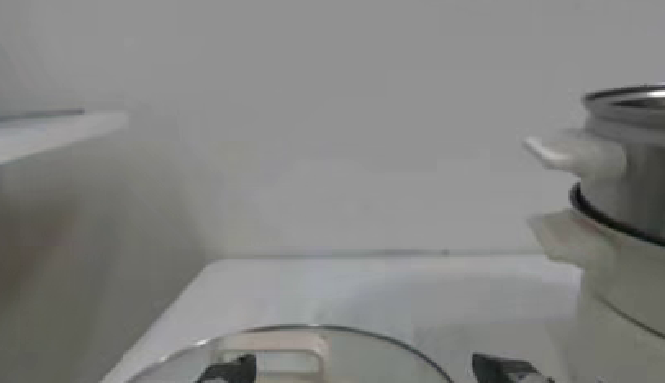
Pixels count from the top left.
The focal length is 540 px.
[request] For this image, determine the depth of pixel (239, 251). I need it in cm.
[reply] 73.6 centimetres
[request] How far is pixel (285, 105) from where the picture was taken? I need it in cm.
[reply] 68.5 centimetres
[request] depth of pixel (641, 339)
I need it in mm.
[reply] 321 millimetres
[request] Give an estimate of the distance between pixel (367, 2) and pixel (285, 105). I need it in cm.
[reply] 15.5 centimetres
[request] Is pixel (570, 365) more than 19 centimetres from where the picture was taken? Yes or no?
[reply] Yes
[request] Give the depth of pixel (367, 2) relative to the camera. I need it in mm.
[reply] 647 millimetres
